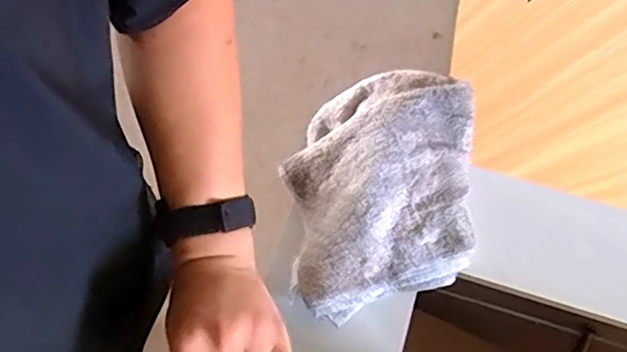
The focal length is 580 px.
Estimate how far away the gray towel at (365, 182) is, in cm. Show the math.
Edge pixels: (376, 74), (376, 300)
Actual span ≈ 20.4 cm
Span in pixels = 300 - 74 = 226 px
Depth = focal length · actual span / span in pixels = 580 · 20.4 / 226 = 52.4 cm
